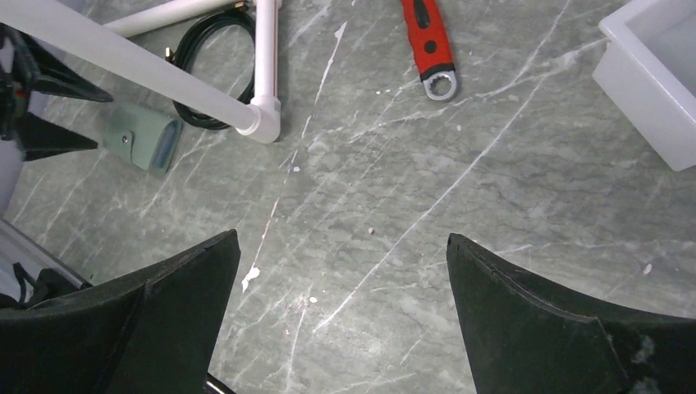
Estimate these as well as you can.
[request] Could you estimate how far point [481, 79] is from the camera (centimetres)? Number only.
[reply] 33.9
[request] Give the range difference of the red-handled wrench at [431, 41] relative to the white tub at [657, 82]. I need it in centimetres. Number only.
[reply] 12.7
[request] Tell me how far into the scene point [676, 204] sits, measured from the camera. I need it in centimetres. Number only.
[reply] 27.2
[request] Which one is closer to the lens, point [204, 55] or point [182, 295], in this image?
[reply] point [182, 295]
